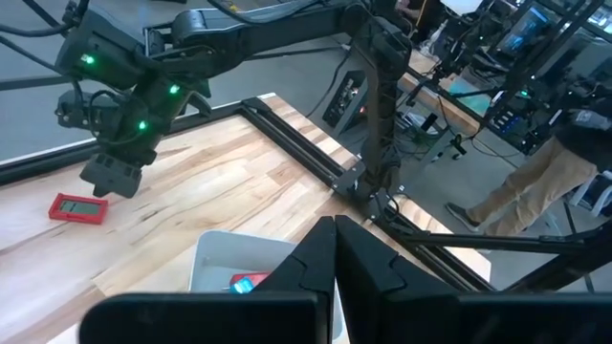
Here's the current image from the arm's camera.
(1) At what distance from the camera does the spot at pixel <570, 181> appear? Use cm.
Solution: 178.8 cm
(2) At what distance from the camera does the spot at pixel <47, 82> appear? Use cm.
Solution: 178.3 cm
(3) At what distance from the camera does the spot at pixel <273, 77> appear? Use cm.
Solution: 297.6 cm
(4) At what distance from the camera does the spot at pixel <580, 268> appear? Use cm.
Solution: 51.6 cm
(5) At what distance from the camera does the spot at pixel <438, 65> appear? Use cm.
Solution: 188.1 cm
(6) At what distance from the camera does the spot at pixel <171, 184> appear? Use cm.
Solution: 54.2 cm
